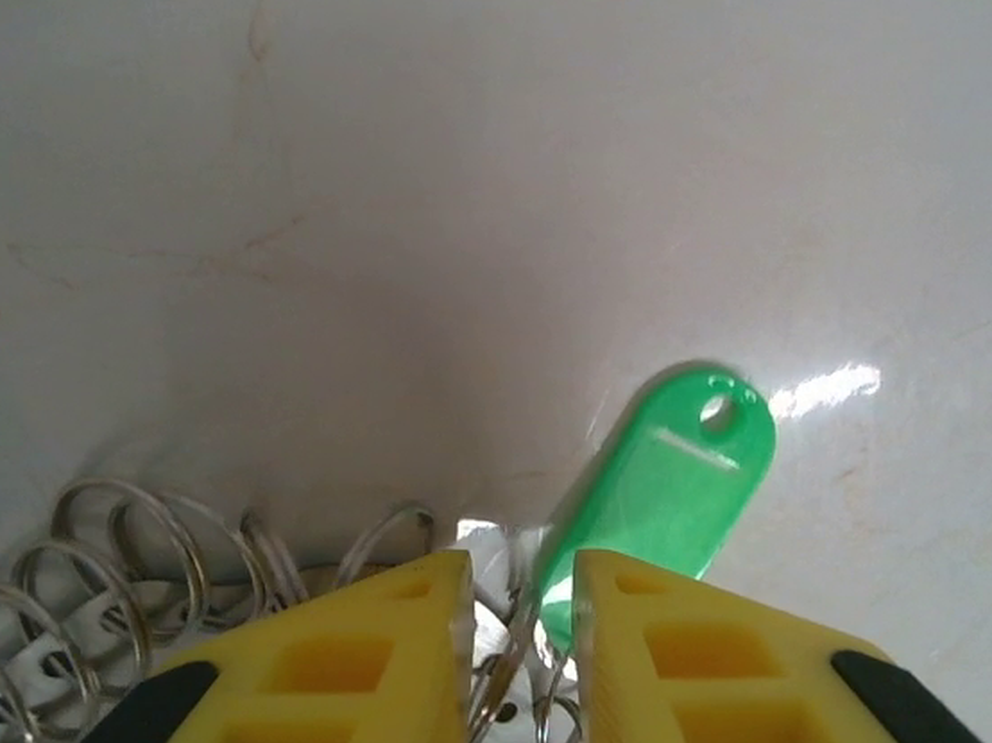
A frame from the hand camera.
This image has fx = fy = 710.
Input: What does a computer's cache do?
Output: It keeps recently or often used data close at hand so it can be reached faster.
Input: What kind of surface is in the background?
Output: a smooth, shiny, off-white surface with faint brownish marks
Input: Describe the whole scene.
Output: Two yellow gripper fingers with black parts reach in from the bottom of the view, close to a bright green plastic tag with a hole at one end. Several metal rings and flat silvery pieces that look like keys are gathered at the lower left and between the fingers. The rest of the view is a glossy pale surface with faint marks and a bright reflection on the right.
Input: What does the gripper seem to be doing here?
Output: picking up keys or a key tag
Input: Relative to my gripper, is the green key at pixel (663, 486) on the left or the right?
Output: Right
